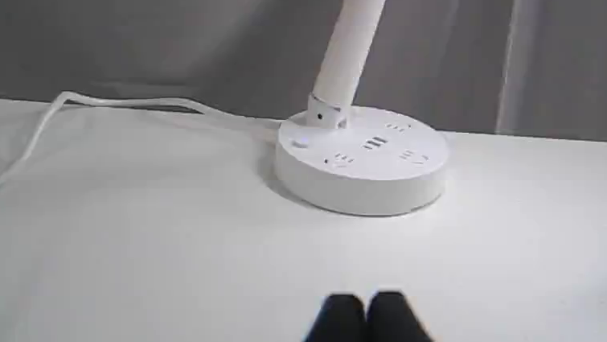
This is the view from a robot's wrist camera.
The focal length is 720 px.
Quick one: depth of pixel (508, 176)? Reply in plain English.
The z-distance from the camera to pixel (508, 176) is 63.8 centimetres.

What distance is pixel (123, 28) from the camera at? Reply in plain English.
In camera coordinates, pixel (123, 28) has a depth of 145.9 centimetres.

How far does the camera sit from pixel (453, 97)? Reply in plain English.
In camera coordinates, pixel (453, 97) has a depth of 141.5 centimetres.

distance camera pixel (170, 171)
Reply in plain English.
From the viewpoint of this photo, pixel (170, 171) is 60.3 centimetres away.

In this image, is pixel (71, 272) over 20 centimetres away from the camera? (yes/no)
yes

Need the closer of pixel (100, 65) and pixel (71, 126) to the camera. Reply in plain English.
Between pixel (100, 65) and pixel (71, 126), the one that comes first in depth is pixel (71, 126).

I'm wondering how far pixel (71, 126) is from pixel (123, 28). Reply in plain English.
The Euclidean distance from pixel (123, 28) to pixel (71, 126) measures 83.7 centimetres.

